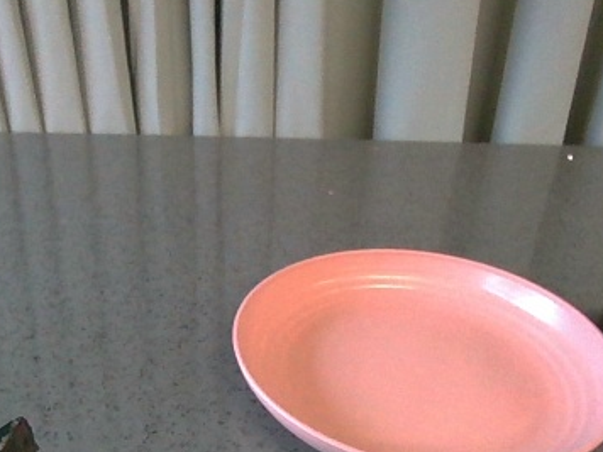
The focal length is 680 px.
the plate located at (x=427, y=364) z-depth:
0.368 m
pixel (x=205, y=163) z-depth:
0.663 m
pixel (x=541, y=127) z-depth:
0.749 m
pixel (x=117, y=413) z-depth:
0.320 m
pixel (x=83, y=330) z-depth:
0.384 m
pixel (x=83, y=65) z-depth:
0.696 m
